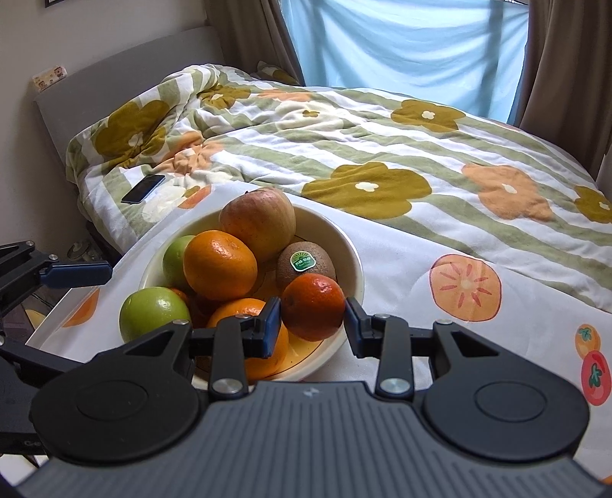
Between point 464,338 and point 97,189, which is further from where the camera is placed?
point 97,189

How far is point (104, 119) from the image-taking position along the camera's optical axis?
701 mm

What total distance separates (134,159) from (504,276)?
1003 millimetres

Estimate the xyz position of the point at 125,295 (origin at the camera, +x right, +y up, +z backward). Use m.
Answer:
(-0.198, -0.064, -0.256)

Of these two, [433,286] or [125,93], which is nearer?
[433,286]

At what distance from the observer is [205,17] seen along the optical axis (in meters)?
1.235

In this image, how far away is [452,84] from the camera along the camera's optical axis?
3.774 feet

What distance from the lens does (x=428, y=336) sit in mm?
85

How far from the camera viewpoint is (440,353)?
0.073 meters

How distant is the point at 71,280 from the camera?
0.135 metres

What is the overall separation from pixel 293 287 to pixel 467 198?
2.046 ft

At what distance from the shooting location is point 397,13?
1.032 m

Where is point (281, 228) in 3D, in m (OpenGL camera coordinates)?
(-0.024, 0.005, -0.243)

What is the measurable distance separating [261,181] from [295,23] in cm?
117.9

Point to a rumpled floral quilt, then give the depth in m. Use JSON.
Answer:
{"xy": [344, 153], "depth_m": 0.801}

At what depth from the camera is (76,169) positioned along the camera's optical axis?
29.20 inches

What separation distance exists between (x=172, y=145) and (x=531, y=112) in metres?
1.485
